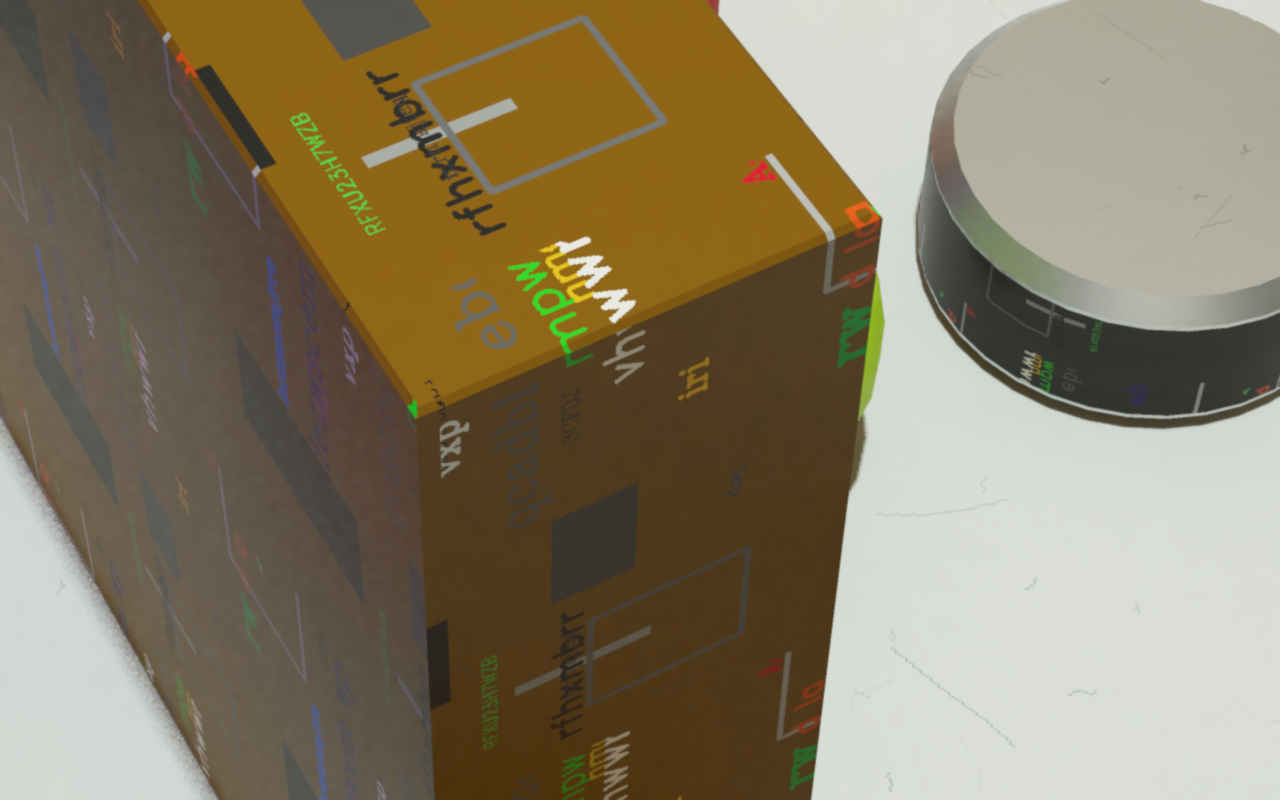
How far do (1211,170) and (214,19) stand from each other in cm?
27.1

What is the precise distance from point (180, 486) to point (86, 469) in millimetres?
71

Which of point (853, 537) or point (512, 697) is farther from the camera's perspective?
point (853, 537)

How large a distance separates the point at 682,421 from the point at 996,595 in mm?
221

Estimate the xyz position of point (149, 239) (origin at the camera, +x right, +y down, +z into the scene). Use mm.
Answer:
(-66, -22, 447)

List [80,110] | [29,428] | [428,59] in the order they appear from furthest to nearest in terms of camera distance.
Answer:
[29,428], [80,110], [428,59]

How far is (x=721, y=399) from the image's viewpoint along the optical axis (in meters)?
0.39

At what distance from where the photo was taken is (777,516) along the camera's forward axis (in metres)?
0.42

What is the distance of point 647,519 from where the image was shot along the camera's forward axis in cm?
40.4

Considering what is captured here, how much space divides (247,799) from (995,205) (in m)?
0.18

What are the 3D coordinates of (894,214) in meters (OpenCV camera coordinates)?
(0.050, -0.037, 0.658)

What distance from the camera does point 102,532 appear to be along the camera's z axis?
0.57 m

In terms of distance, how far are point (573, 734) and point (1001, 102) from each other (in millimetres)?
233

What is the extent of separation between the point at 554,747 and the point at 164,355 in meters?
0.08

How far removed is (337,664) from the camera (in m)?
0.45

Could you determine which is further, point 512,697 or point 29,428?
point 29,428

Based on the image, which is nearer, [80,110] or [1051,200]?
[80,110]

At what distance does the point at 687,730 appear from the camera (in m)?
0.45

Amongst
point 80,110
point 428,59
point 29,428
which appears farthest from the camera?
point 29,428

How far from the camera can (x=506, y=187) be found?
383mm

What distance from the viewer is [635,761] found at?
44.8 cm

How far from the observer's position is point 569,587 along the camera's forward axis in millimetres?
406

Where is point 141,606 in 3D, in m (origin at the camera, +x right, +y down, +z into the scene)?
(-0.085, 0.035, 0.565)
